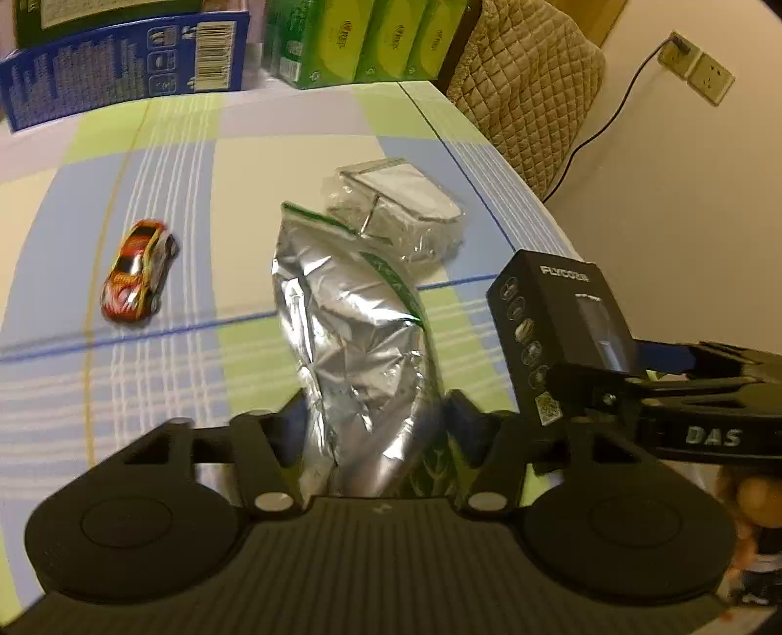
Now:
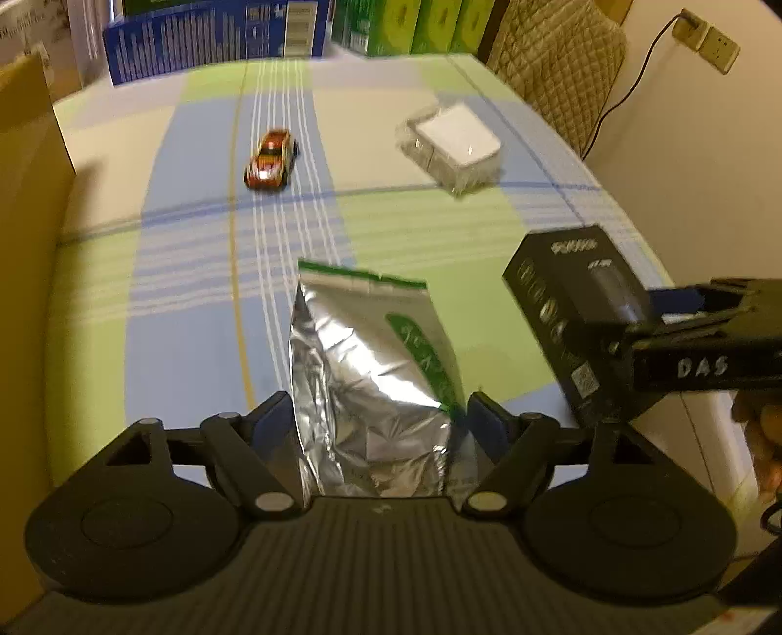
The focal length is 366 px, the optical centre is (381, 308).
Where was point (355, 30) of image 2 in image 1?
[284, 53]
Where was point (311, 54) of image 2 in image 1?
[227, 87]
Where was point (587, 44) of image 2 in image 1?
[563, 67]
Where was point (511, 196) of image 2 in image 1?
[468, 302]
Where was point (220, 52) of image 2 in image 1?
[120, 89]
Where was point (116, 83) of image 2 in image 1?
[13, 130]
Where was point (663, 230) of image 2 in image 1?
[635, 274]
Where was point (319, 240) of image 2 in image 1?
[189, 410]
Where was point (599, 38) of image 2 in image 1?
[578, 61]
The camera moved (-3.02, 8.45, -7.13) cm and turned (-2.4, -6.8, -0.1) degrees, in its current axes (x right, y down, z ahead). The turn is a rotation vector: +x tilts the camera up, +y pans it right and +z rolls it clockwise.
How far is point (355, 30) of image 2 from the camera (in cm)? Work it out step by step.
Match in image 1: (284, 53)
Lens distortion: too large to triangulate
Depth ≈ 38.4 cm
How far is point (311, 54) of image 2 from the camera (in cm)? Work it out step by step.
Match in image 1: (227, 87)
Lens distortion: too large to triangulate
Depth ≈ 37.5 cm
